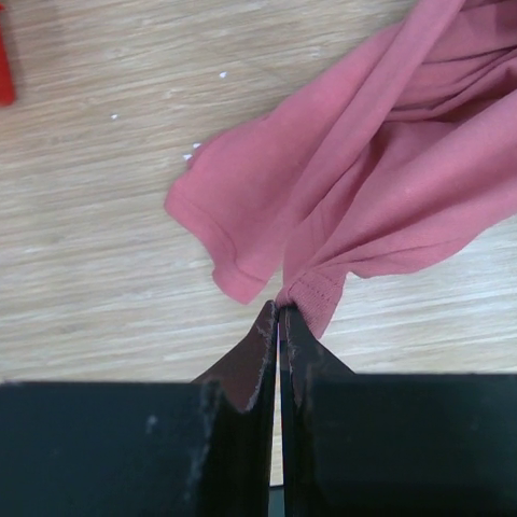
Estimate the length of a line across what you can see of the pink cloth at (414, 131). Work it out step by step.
Actual size ≈ 14.4 cm
Edges: (365, 42), (473, 237)
Size in pixels = √((473 - 365)² + (237 - 42)²) = 223 px
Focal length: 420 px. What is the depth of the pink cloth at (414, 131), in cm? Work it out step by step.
Distance = focal length · actual size / size in pixels = 420 · 14.4 / 223 = 27.1 cm
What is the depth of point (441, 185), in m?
0.27
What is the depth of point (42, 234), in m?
0.31
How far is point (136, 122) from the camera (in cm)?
29.3
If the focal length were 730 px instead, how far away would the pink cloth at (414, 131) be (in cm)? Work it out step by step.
Distance = focal length · actual size / size in pixels = 730 · 14.4 / 223 = 47.1 cm
